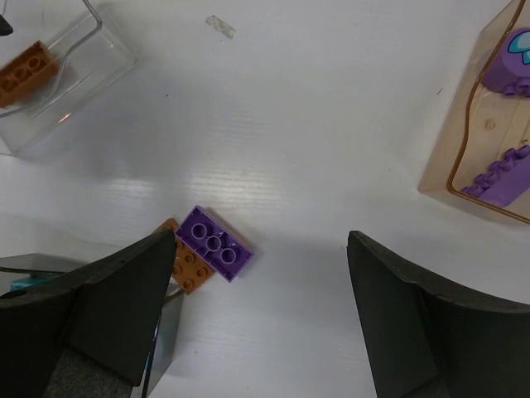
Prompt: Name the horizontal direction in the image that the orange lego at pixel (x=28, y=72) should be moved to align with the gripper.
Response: Right

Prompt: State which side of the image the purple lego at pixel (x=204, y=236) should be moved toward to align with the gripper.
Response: Right

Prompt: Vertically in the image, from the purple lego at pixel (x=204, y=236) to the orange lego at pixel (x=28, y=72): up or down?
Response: Up

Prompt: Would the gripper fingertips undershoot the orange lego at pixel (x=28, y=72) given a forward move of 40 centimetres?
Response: No

